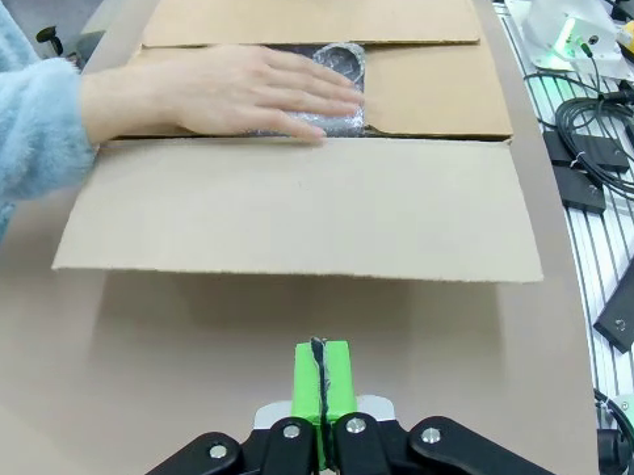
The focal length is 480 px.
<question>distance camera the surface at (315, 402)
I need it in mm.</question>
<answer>118 mm.</answer>
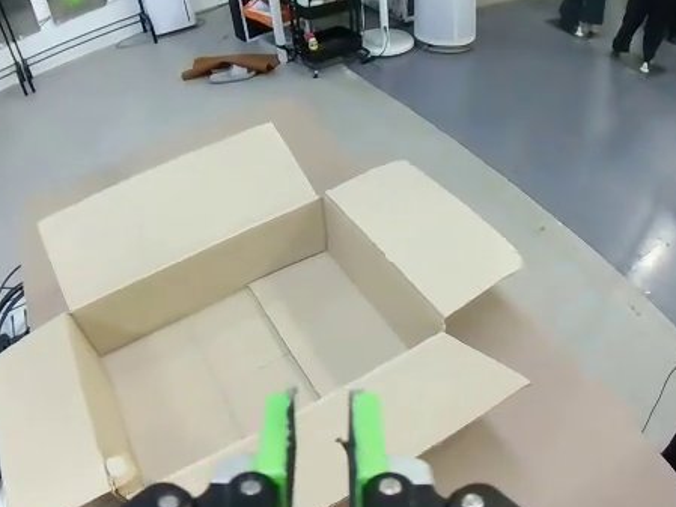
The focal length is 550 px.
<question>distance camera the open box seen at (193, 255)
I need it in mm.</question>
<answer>629 mm.</answer>
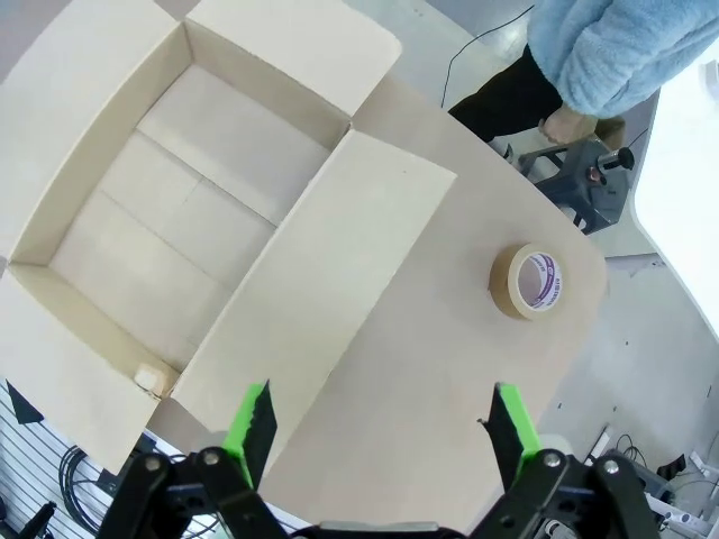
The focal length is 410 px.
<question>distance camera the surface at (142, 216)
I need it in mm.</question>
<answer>453 mm.</answer>
